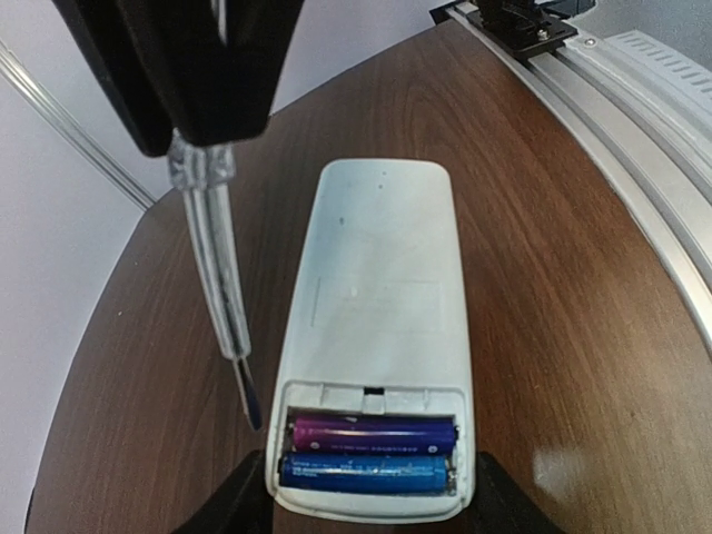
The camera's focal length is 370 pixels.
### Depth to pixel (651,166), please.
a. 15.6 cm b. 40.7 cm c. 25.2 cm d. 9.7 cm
a. 15.6 cm

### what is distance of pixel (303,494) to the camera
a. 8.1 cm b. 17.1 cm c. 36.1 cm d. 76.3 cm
a. 8.1 cm

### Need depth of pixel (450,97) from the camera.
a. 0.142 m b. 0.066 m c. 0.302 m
c. 0.302 m

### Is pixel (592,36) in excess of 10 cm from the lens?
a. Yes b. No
a. Yes

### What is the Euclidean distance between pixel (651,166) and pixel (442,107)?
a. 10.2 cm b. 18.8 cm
b. 18.8 cm

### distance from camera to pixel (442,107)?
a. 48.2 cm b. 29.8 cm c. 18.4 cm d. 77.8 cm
b. 29.8 cm

